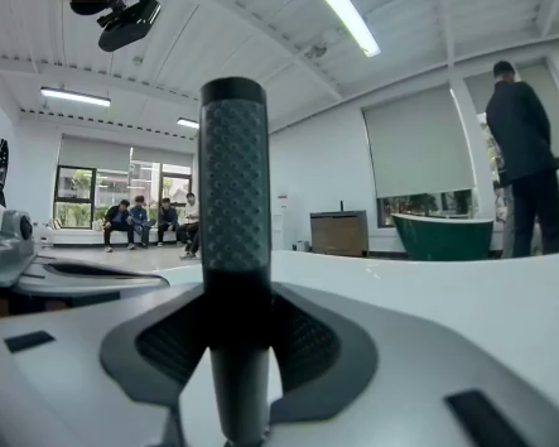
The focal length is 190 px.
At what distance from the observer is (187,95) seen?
8.190 ft

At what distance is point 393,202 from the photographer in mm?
2903

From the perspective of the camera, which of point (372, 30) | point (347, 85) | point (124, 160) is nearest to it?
point (372, 30)

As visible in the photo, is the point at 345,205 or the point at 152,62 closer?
the point at 152,62

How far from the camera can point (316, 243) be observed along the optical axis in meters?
3.058

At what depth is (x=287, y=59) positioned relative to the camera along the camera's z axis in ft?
6.669

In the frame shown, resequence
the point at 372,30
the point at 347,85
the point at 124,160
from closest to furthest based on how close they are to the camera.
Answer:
the point at 372,30
the point at 347,85
the point at 124,160

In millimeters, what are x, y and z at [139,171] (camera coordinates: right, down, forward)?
(-3375, -1173, 3727)

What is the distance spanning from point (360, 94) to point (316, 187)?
180.4cm

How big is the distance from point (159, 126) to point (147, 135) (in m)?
0.516

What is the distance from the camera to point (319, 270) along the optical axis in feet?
2.600

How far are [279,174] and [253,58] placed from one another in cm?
240.2

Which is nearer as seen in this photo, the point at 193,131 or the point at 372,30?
the point at 372,30

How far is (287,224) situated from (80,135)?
491.0 centimetres

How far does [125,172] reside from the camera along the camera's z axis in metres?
3.481

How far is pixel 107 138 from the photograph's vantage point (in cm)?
294.4

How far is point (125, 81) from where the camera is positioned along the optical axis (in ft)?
5.697

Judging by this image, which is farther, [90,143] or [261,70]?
[90,143]

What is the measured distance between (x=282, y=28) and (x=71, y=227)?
525.4 cm

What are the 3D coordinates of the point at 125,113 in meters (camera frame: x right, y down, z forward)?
(-2.986, -2.086, 2.568)

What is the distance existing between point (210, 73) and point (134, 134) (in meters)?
2.743

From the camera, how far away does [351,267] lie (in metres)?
0.754

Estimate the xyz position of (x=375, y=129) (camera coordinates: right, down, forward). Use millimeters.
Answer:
(1652, -1482, 2847)
